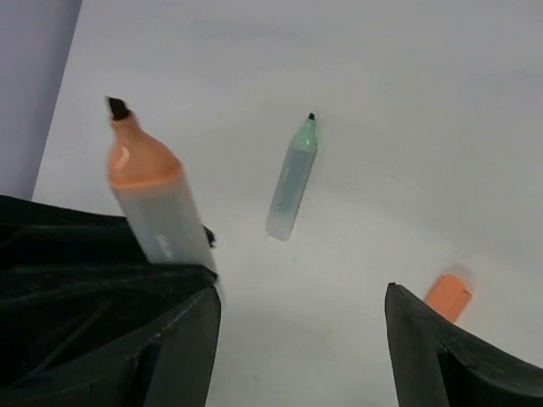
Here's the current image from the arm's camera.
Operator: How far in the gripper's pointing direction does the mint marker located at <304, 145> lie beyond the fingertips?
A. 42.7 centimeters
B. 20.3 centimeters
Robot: B. 20.3 centimeters
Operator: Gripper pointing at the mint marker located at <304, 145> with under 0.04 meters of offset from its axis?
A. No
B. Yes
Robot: A. No
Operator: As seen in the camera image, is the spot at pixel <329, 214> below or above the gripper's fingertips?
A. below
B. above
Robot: B. above
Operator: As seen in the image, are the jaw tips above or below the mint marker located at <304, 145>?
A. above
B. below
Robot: B. below
